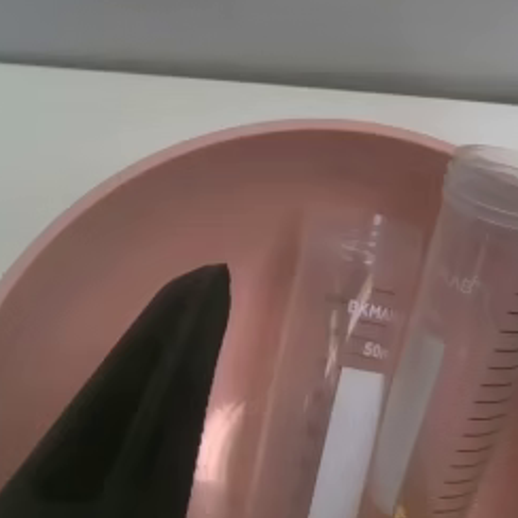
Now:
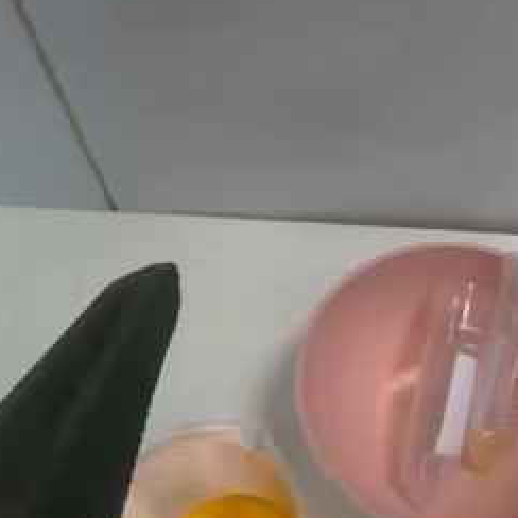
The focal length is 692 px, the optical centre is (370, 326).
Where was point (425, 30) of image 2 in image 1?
out of view
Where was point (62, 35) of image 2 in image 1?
out of view
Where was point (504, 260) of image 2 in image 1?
[449, 163]
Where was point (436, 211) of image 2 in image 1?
[329, 54]
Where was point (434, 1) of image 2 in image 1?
out of view
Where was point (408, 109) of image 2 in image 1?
out of view
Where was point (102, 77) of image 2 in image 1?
out of view
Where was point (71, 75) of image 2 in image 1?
out of view
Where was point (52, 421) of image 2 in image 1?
on the gripper
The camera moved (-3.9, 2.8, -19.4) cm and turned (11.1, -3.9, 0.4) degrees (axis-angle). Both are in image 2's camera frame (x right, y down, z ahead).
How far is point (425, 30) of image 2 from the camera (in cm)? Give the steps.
In image 1: out of view, so can't triangulate
Estimated depth ≈ 31.3 cm
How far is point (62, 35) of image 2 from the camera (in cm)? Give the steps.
In image 1: out of view, so can't triangulate
Estimated depth ≈ 31.9 cm
